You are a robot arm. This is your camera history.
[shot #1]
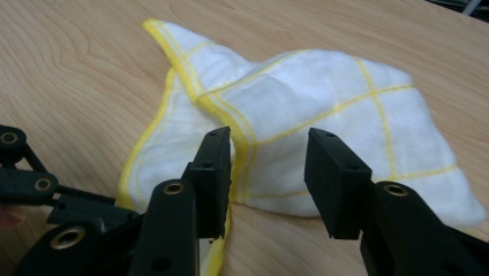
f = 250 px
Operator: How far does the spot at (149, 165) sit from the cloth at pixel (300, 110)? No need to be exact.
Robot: 8cm
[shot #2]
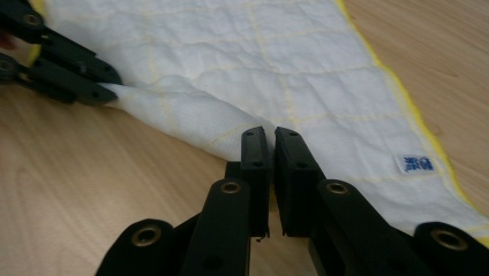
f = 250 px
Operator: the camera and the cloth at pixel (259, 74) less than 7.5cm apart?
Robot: no
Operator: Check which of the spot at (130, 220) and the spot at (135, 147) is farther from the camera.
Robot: the spot at (135, 147)
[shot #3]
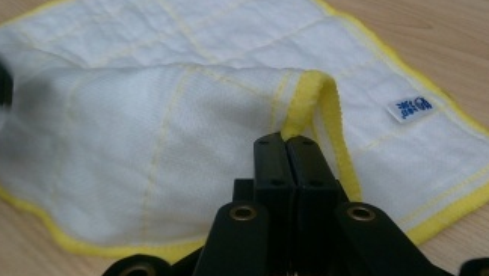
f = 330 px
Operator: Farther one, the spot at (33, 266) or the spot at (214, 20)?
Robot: the spot at (214, 20)
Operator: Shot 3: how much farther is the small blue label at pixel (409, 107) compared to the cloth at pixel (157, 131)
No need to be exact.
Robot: 7cm
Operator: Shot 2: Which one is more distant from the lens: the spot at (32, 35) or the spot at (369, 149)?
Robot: the spot at (369, 149)
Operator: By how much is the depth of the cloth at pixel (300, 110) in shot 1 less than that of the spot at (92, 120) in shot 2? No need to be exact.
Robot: 5cm
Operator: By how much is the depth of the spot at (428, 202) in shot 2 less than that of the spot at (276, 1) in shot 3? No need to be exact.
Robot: 10cm
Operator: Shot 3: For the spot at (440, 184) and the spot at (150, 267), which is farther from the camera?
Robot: the spot at (440, 184)
